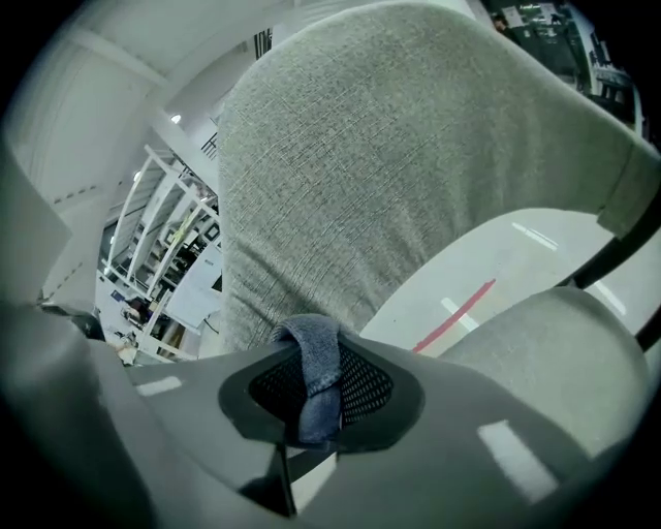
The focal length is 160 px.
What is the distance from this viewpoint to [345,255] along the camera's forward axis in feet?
0.43

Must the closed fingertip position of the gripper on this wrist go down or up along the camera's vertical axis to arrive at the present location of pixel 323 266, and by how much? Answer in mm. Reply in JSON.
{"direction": "up", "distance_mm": 49}

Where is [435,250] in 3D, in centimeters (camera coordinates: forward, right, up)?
(15.6, 12.1, 1.2)

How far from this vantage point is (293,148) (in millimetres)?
96

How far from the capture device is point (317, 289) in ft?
0.41

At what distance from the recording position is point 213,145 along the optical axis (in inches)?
195.12

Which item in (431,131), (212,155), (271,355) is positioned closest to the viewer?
(271,355)

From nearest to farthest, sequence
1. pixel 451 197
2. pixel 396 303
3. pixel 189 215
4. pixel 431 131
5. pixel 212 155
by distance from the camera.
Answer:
1. pixel 431 131
2. pixel 451 197
3. pixel 396 303
4. pixel 189 215
5. pixel 212 155

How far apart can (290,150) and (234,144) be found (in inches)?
1.61

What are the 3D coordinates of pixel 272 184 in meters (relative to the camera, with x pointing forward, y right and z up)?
(0.101, -0.039, 0.054)

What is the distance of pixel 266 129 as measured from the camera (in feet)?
0.29

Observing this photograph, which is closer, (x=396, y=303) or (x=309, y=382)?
(x=309, y=382)

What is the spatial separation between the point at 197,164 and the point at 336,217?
251.9 centimetres

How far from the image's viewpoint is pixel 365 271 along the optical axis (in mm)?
144

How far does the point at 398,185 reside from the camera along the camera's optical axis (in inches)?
4.77

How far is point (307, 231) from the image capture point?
0.12m

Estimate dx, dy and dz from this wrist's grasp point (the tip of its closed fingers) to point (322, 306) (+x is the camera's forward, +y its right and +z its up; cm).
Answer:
(2.2, 0.3, 1.5)

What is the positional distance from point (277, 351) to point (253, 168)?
0.387 ft

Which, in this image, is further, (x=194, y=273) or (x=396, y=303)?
(x=194, y=273)

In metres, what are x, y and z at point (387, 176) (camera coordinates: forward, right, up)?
(0.117, 0.050, 0.071)

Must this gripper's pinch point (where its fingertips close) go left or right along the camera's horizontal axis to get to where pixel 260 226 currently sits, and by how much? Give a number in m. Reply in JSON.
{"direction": "left", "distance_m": 0.040}

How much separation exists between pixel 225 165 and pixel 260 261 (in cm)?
7.5

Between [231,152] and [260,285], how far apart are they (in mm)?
98

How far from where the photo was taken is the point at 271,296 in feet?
0.36

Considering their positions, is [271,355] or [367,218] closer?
[271,355]

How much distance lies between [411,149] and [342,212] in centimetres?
8.1

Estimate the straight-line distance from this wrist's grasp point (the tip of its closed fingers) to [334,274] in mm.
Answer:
50
